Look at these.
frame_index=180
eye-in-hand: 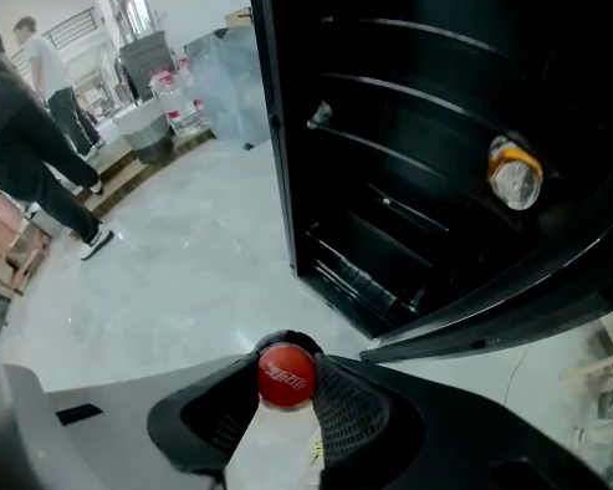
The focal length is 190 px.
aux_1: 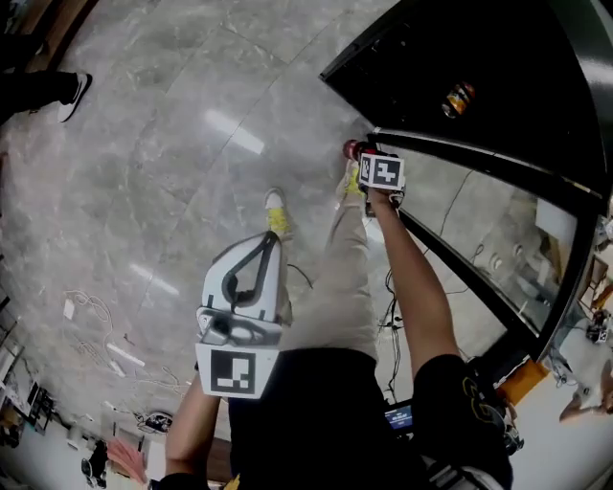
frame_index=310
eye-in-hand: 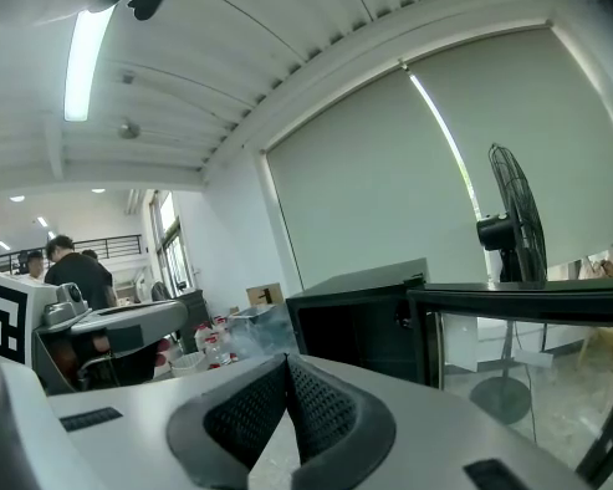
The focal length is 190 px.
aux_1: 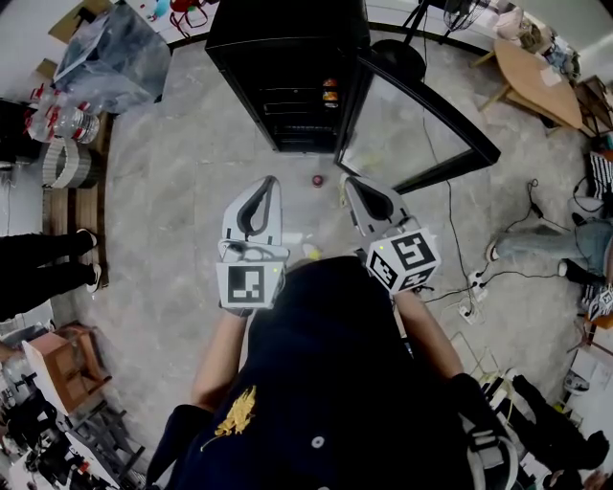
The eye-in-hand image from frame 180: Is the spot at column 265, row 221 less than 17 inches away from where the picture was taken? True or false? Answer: False
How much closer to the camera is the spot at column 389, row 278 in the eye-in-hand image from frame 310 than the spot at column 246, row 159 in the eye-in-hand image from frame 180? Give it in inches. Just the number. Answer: 31
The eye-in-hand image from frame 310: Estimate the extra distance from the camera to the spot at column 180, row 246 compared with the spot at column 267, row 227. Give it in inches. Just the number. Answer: 83
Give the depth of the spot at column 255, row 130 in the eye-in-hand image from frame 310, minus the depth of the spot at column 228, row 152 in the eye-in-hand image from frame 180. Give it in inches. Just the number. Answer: 27
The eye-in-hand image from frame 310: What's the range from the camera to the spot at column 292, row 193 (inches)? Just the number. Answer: 84
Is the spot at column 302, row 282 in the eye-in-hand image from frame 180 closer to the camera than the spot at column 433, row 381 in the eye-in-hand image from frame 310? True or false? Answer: False
